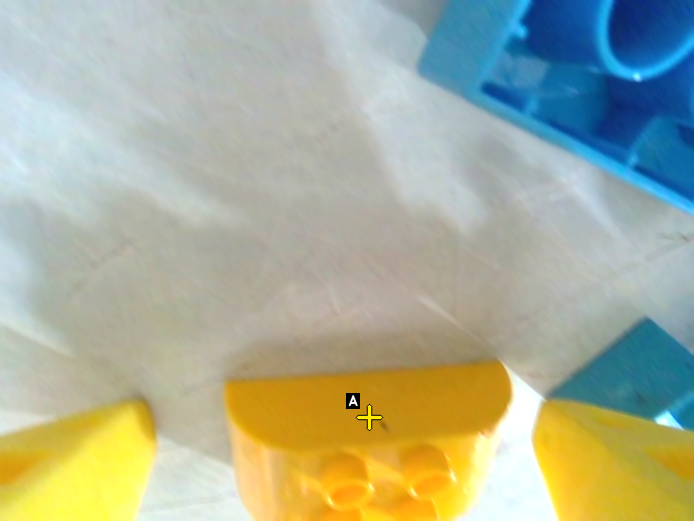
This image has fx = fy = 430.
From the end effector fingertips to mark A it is 10 millimeters.
